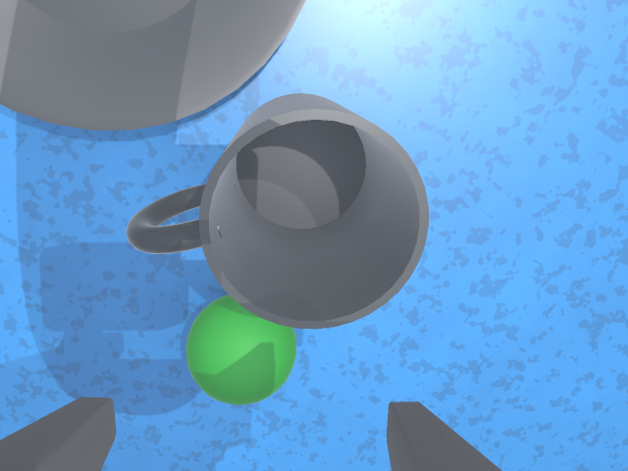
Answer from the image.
viewer distance to the mug at column 301, row 215: 10.0 inches
lens-to-ball at column 238, row 353 distance: 8.7 inches
foreground pick, the surface at column 26, row 32 vs the surface at column 509, row 437: The surface at column 26, row 32
